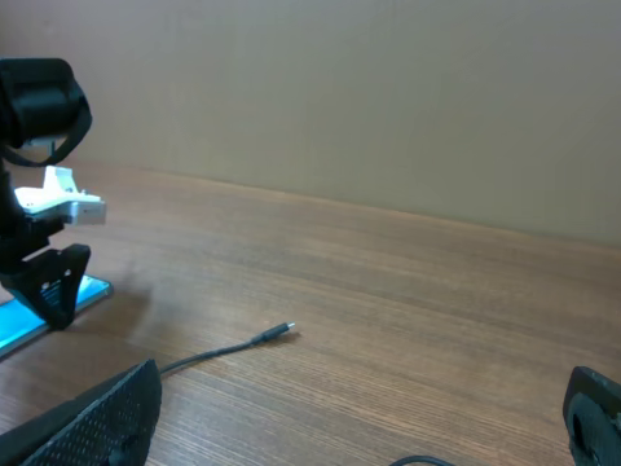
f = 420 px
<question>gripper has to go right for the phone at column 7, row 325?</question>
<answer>No.</answer>
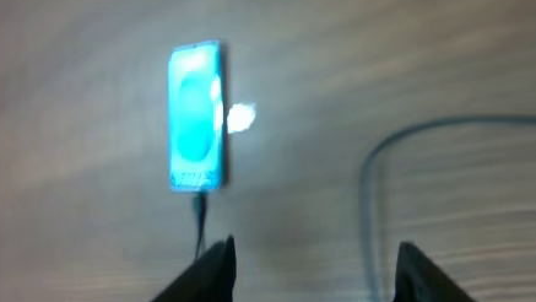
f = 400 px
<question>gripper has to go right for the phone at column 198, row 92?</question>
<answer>No.</answer>
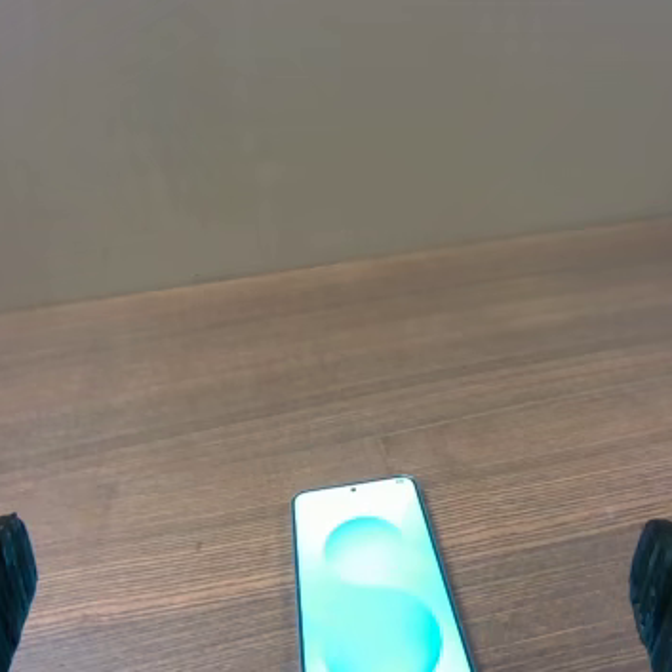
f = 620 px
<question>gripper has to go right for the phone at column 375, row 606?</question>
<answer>Yes.</answer>
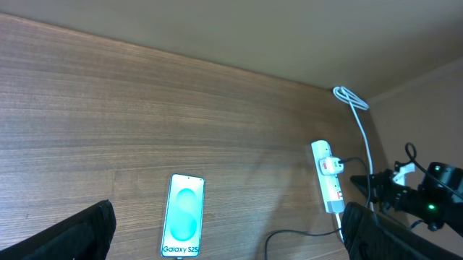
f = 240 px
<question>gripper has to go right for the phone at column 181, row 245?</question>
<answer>No.</answer>
